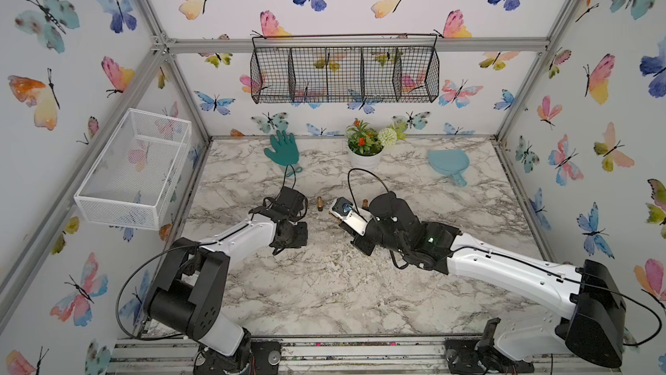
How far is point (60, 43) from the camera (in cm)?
64.8
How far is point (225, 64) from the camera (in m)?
1.029
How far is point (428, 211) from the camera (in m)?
1.021
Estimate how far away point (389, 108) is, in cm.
118.7
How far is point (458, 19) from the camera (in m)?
0.920
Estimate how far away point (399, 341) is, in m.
0.788
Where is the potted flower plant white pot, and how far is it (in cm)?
(366, 144), 100.6 cm
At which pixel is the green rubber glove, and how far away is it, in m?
(285, 153), 1.189 m
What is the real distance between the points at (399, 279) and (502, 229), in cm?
38.1
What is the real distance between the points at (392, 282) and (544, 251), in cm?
50.2
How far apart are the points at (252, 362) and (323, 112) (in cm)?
82.8
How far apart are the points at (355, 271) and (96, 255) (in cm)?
64.6
